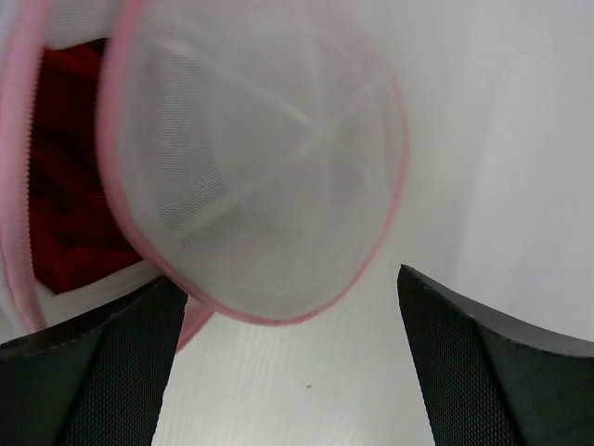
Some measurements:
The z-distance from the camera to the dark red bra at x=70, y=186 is 0.156 m.
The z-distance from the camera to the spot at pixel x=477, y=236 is 0.228 m.
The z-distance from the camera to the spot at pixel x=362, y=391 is 0.232 m.
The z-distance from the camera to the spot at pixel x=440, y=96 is 0.209 m.
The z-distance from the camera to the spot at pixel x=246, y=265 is 0.194 m.
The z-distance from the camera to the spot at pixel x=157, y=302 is 0.117 m.
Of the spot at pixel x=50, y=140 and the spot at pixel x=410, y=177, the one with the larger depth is the spot at pixel x=410, y=177.
